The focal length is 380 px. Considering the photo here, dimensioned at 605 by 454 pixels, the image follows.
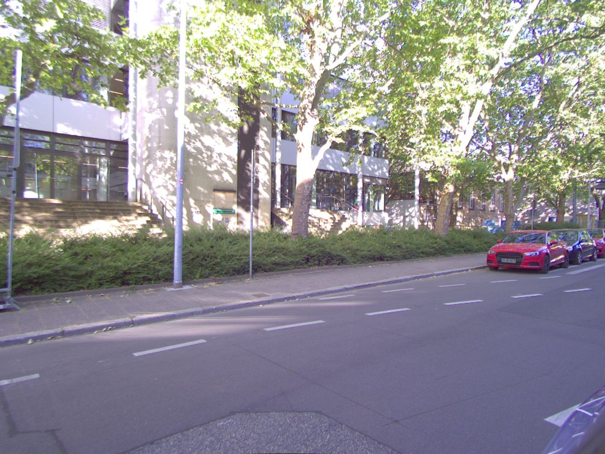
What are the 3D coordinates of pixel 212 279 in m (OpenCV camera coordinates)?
(-2.18, 1.22, 8.96)

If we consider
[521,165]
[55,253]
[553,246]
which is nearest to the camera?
[55,253]

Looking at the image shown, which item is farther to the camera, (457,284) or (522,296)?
(457,284)

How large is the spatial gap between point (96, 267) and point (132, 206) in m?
8.86

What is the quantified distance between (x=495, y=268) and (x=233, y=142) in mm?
12632

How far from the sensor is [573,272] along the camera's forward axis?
12.3 m

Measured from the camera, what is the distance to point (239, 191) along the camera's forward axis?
1885 centimetres

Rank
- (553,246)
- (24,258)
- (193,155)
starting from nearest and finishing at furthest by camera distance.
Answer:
(24,258)
(553,246)
(193,155)

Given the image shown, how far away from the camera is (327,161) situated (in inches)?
1175

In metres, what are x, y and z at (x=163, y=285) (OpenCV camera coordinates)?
(-3.06, 1.24, 8.14)

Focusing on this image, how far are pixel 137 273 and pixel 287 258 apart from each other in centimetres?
413

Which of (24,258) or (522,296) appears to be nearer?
(24,258)

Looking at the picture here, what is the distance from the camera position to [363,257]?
12.9 m

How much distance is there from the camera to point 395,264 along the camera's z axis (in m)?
13.3

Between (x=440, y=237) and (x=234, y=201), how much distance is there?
977 centimetres

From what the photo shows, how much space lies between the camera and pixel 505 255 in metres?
13.0

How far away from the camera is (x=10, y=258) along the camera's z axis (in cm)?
665

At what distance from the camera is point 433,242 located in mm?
16307

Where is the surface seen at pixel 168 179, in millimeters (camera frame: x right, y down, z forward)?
(-5999, -2024, 16562)

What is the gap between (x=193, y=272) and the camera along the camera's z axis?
352 inches

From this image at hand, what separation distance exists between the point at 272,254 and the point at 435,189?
131 feet

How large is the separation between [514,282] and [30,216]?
1527cm

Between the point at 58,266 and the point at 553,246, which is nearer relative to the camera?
the point at 58,266
